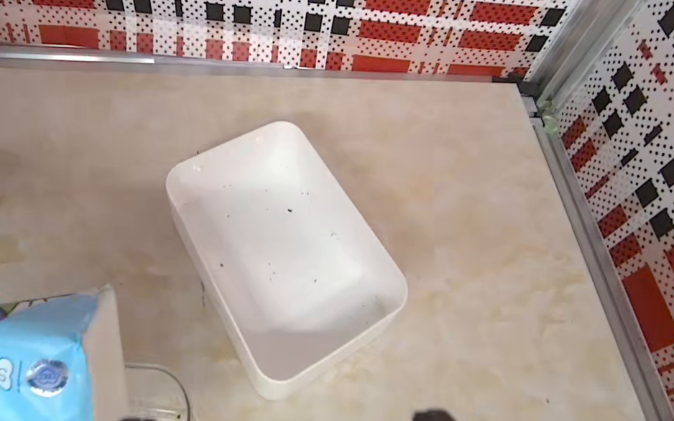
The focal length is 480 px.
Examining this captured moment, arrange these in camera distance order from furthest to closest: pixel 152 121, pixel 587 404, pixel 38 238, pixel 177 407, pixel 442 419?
pixel 152 121 → pixel 587 404 → pixel 38 238 → pixel 177 407 → pixel 442 419

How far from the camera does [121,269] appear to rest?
39.0 centimetres

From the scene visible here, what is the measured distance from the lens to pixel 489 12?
538 millimetres

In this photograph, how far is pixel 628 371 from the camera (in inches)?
17.55

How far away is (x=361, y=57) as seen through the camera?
0.570 m

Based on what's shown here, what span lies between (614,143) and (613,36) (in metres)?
0.103

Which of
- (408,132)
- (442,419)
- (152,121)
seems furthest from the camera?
(408,132)

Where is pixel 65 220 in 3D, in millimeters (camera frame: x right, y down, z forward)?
(-240, 8, 400)

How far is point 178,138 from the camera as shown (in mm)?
464

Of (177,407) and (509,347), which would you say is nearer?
(177,407)

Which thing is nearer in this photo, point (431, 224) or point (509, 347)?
point (509, 347)

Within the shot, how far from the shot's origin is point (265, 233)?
16.93 inches

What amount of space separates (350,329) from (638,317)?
299 mm

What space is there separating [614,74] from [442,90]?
0.562 feet

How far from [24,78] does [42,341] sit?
1.290 feet

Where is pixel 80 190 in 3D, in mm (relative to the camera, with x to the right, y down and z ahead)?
(-236, -17, 416)

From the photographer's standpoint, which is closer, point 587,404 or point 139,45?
point 587,404

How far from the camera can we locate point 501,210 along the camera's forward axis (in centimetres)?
49.3

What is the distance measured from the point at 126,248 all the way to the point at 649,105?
50.3 centimetres

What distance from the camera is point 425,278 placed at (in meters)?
0.441

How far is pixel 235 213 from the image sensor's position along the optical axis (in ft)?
1.422

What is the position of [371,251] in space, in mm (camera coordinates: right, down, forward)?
(25, 29, 394)

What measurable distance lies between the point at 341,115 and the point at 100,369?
36.8cm
